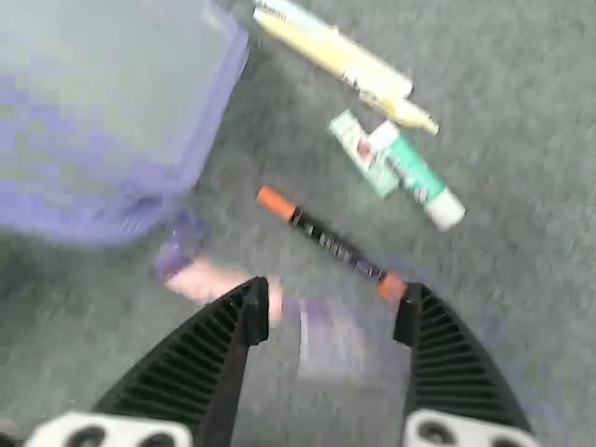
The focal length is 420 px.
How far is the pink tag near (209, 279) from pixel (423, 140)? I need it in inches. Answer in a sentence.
It comes to 7 inches.
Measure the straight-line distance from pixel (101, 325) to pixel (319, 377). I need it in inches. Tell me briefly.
Looks like 6 inches.
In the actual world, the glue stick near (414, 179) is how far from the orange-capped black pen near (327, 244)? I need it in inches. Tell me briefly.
3 inches or so.
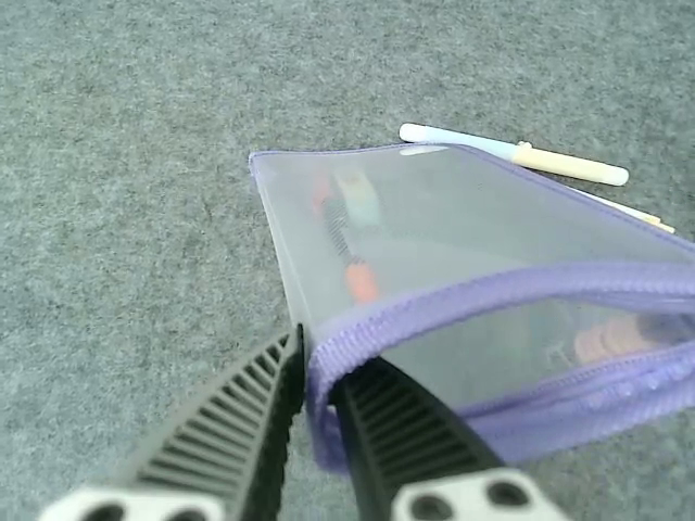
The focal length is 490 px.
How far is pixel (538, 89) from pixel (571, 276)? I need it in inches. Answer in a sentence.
It comes to 10 inches.
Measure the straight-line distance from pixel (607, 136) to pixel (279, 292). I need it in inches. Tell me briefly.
Looks like 9 inches.
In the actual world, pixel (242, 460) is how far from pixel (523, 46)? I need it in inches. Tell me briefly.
13 inches or so.
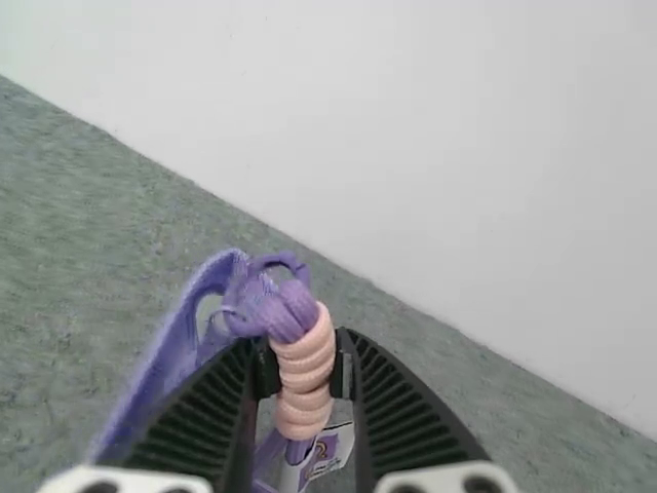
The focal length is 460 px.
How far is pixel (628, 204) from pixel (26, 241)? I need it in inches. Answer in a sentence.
It comes to 19 inches.
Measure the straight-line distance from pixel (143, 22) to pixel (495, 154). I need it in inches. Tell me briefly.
Looks like 13 inches.
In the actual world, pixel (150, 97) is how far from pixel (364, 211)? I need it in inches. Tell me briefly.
9 inches or so.
